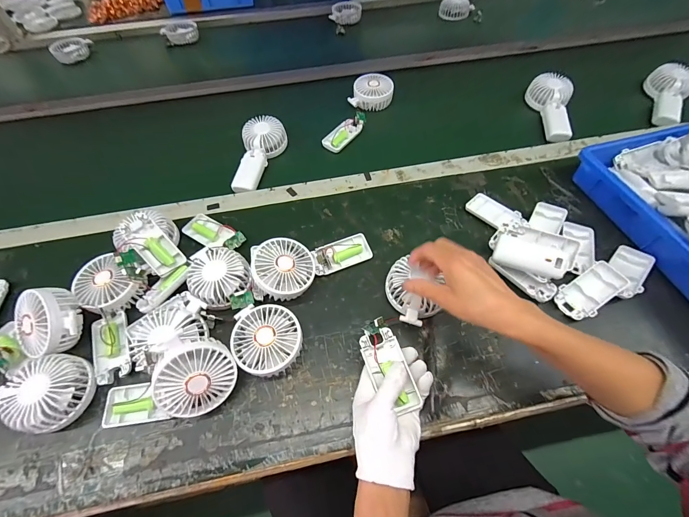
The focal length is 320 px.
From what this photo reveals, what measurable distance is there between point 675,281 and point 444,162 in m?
0.398

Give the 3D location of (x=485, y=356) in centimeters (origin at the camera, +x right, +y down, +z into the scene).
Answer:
(18.7, 13.0, 41.9)

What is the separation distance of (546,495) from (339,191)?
52.8 centimetres

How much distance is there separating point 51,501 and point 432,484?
1.622ft

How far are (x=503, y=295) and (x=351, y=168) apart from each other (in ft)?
1.746

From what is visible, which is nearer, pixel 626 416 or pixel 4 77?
pixel 626 416

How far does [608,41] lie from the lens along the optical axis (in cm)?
85.9

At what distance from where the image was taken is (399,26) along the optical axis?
1144mm

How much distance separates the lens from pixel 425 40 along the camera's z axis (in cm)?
117.4

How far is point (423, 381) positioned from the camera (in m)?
0.360

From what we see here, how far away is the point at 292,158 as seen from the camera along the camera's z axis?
740mm

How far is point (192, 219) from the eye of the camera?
53.8 cm

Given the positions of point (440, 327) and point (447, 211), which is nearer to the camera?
point (440, 327)

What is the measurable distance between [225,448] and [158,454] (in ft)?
0.260

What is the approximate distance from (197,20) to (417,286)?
113.4 cm

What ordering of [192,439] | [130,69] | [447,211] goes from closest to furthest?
[192,439]
[447,211]
[130,69]

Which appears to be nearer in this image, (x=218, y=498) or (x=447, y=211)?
(x=447, y=211)

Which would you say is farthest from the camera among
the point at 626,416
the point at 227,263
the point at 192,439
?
the point at 227,263

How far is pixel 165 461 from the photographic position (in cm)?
36.6

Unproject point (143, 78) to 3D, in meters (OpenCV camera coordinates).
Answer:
(-0.705, -0.634, 1.106)

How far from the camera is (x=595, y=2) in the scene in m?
1.114

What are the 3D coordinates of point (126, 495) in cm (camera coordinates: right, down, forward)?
(-24.1, 26.2, 34.9)

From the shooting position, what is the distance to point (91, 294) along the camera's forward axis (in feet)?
1.450
